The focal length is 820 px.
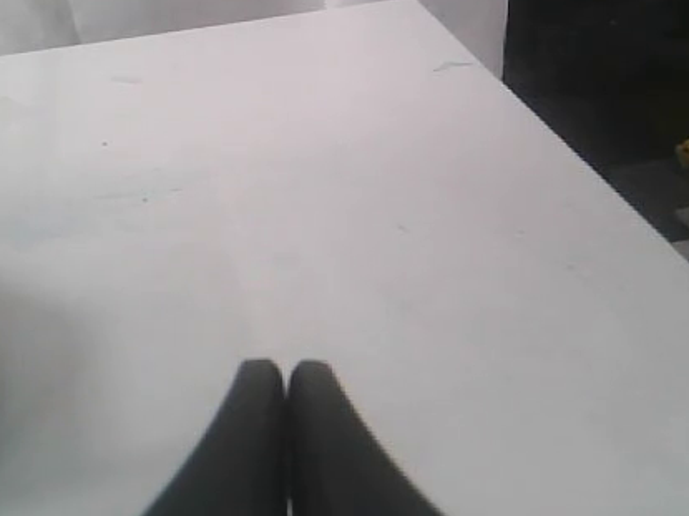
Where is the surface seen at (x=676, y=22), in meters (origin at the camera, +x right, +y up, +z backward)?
(0.575, 0.413, -1.471)

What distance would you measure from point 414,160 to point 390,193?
0.040 meters

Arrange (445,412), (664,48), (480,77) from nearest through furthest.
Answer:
(445,412), (480,77), (664,48)

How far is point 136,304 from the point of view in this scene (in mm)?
394

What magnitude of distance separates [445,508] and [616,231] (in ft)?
0.642

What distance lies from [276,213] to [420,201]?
80mm

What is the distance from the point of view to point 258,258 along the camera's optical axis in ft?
1.375

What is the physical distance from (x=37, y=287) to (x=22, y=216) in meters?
0.074

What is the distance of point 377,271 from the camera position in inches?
15.96

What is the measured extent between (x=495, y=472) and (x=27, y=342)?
0.216m

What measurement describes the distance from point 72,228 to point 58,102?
181mm

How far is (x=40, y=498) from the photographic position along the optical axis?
304 millimetres

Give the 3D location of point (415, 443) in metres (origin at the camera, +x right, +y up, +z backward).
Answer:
(0.026, -0.069, -0.317)

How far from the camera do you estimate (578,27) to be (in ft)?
4.840

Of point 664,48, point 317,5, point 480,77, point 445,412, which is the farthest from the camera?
point 664,48

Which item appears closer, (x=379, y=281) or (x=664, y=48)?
(x=379, y=281)

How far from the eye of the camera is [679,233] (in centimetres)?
97.2

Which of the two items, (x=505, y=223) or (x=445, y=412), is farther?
(x=505, y=223)

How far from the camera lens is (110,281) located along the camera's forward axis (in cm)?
41.0

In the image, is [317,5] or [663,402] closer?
[663,402]

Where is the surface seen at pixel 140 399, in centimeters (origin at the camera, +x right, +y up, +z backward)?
(-8.6, -5.9, -34.3)

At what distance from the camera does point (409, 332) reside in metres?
0.369

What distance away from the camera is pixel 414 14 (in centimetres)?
70.7
